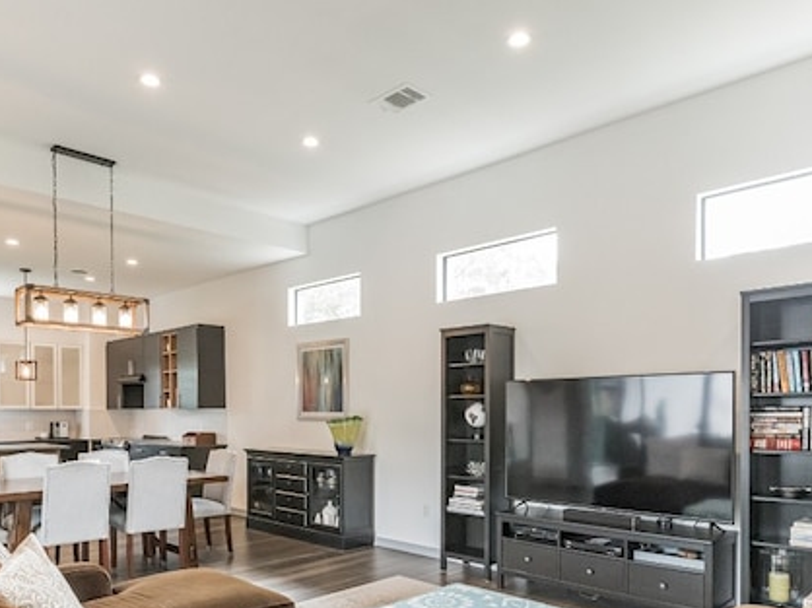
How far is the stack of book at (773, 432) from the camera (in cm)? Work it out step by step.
Edge pixels: (749, 429), (802, 429)
Physical size: about 30.2 cm
Size in the image = 802 - 749 = 53 px
Focal length: about 650 px
Depth = focal length * physical size / size in the image = 650 * 30.2 / 53 = 370.4 cm
